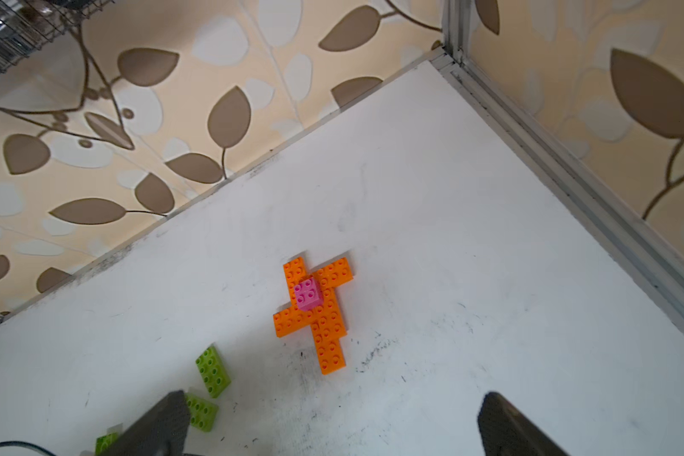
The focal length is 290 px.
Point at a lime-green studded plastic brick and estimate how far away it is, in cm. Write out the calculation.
Location: (209, 362)
Edges: (203, 352), (222, 391)
Apparent span = sqrt((222 - 203)^2 + (391 - 352)^2) = 43 px
Real span: about 6.6 cm
Depth = focal length * real span / apparent span = 290 * 6.6 / 43 = 44.5 cm
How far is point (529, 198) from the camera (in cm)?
37.9
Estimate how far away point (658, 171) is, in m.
0.28
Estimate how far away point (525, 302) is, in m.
0.33
